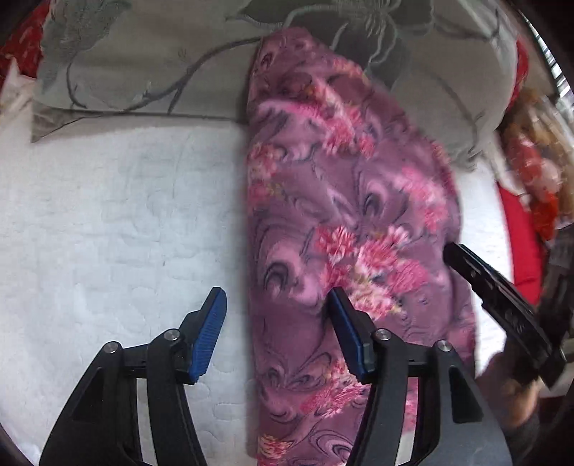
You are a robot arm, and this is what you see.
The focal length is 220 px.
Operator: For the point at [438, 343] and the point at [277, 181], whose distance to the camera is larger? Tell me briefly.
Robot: The point at [277, 181], by depth.
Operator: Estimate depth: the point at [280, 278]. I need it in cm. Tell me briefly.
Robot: It's roughly 11.5 centimeters from the lens.
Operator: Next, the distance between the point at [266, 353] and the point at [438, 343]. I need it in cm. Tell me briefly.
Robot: 9.2 centimeters
